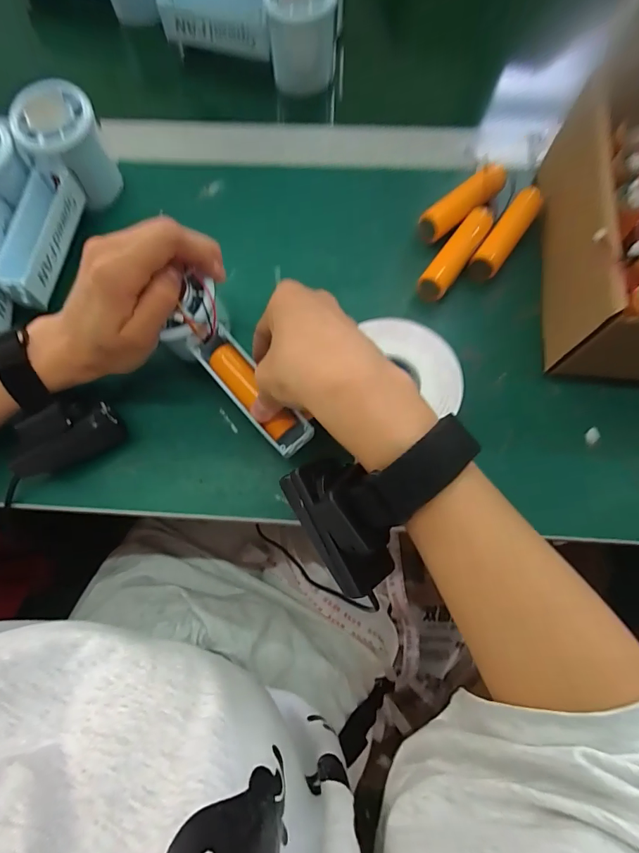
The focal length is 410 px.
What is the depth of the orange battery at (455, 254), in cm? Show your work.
Edge pixels: (490, 208), (422, 299)
Real size ≈ 8.7 cm
Size in the image = √((490 - 422)² + (299 - 208)²) = 114 px
Distance = focal length × real size / size in the image = 410 × 8.7 / 114 = 31.3 cm
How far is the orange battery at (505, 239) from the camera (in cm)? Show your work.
Edge pixels: (538, 188), (474, 279)
Real size ≈ 8.5 cm
Size in the image = √((538 - 474)² + (279 - 188)²) = 111 px
Distance = focal length × real size / size in the image = 410 × 8.5 / 111 = 31.4 cm
